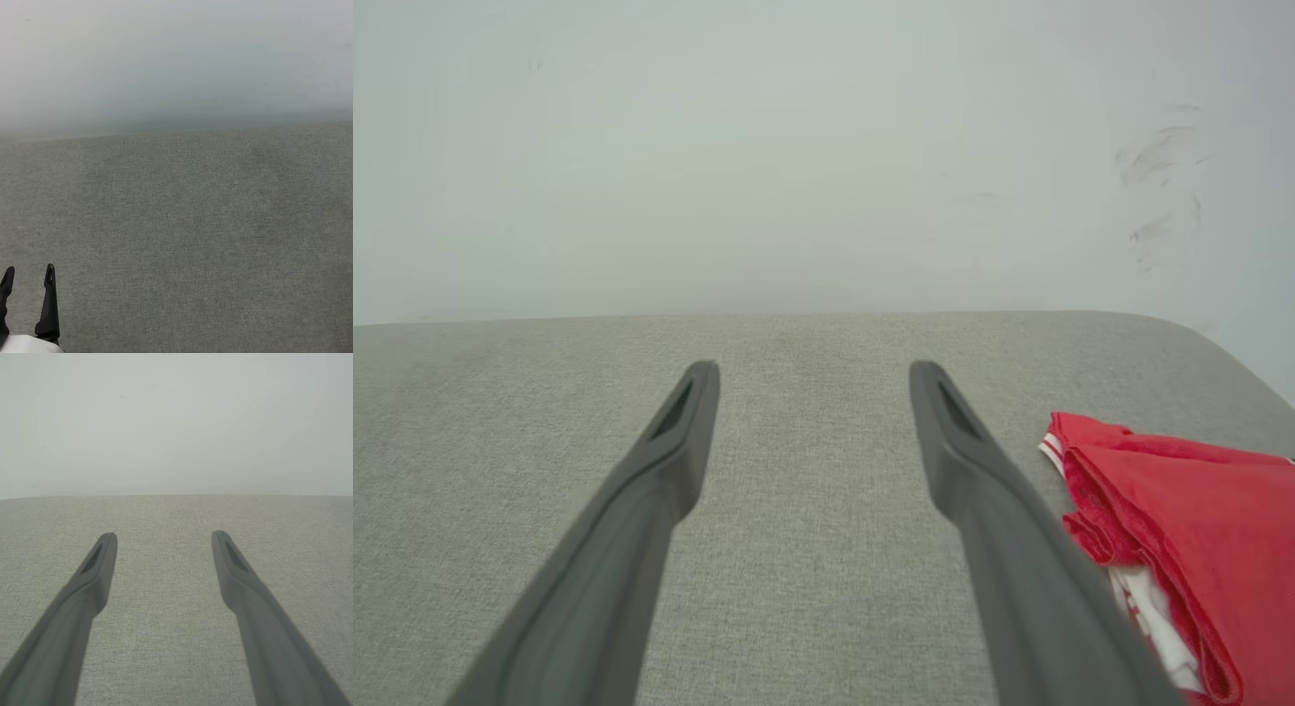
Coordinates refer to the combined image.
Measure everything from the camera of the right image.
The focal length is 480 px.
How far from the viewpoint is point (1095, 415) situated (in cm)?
33.5

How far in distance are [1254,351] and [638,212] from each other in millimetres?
893

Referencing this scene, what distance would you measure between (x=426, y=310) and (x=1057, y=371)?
95.0 cm

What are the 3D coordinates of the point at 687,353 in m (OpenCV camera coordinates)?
(-0.121, 0.000, 0.422)

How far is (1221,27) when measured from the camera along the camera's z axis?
487 millimetres

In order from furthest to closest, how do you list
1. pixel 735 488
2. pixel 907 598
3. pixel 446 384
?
pixel 446 384 → pixel 735 488 → pixel 907 598

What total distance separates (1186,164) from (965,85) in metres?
0.281

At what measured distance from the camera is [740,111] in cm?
57.2

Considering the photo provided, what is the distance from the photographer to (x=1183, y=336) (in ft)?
1.491

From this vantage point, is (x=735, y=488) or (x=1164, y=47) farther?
(x=1164, y=47)

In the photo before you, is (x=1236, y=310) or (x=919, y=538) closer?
(x=919, y=538)

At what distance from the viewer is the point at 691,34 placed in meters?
0.534

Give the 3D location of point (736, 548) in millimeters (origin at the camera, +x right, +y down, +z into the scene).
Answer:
(-46, 104, 253)

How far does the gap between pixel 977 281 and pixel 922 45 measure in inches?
11.61

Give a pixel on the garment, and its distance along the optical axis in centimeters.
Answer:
(1263, 530), 21.7 centimeters

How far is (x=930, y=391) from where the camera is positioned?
0.094 m

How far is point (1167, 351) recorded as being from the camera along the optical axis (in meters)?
0.420

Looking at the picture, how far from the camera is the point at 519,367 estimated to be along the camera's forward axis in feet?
1.364
